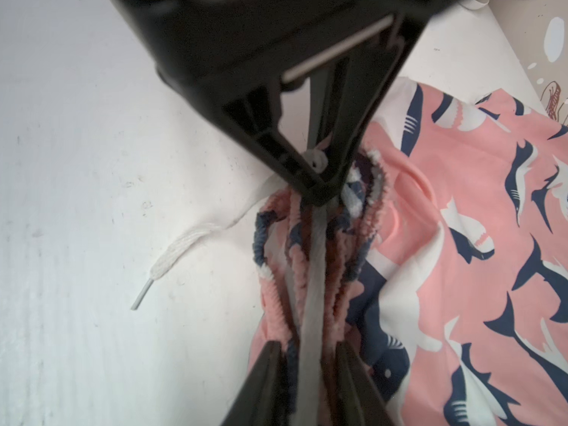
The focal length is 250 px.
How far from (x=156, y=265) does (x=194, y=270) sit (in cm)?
1.8

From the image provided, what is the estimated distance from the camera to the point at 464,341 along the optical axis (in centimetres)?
16.6

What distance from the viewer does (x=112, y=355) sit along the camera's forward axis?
115 mm

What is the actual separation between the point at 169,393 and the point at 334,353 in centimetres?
8.0

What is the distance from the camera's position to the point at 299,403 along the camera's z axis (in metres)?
0.076

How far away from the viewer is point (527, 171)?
22.5 cm

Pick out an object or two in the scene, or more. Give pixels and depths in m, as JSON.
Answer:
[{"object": "white drawstring", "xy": [185, 239], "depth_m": 0.138}]

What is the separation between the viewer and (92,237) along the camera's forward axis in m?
0.125

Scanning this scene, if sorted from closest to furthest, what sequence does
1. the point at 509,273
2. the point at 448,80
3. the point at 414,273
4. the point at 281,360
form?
1. the point at 281,360
2. the point at 414,273
3. the point at 509,273
4. the point at 448,80

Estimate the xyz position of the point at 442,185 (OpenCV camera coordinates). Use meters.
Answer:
(0.127, -0.021, 0.193)

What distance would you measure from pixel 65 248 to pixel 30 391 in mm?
50

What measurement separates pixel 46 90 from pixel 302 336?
16.4 centimetres

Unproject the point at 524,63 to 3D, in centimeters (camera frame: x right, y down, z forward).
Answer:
(42.7, -24.7, 41.1)

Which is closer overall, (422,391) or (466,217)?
(422,391)

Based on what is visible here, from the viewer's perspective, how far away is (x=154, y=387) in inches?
4.60

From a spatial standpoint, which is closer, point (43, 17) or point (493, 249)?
point (43, 17)

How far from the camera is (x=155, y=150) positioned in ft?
0.478

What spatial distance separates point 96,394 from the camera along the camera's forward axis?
0.361 ft
